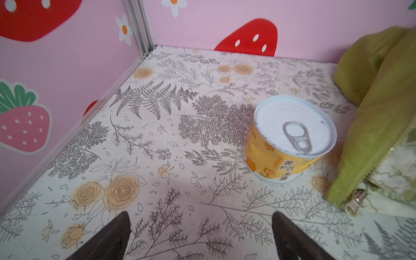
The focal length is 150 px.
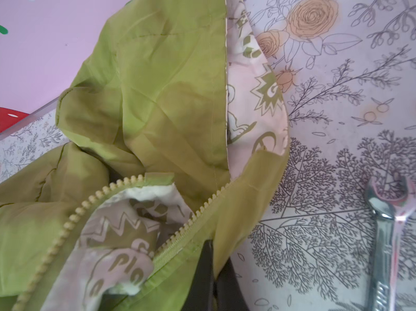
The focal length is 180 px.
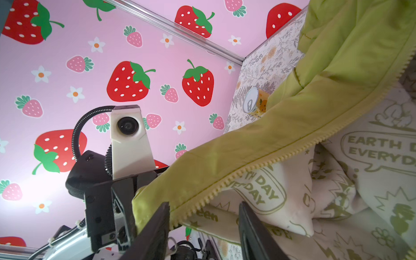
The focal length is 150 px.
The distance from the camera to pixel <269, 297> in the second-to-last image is 13.3 cm.
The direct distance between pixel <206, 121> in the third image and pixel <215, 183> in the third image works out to 66.1 cm.
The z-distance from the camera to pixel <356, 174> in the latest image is 17.1 cm.
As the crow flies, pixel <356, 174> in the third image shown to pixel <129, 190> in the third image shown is 24.1 cm.
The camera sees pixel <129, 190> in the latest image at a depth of 14.0 cm.
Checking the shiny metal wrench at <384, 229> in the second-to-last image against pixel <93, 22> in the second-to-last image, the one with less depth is the shiny metal wrench at <384, 229> in the second-to-last image.
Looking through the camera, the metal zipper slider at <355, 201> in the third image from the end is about 14.8 cm away.
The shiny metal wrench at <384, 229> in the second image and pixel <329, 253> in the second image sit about 3.6 cm from each other.
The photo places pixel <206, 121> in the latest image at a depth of 76.7 cm.
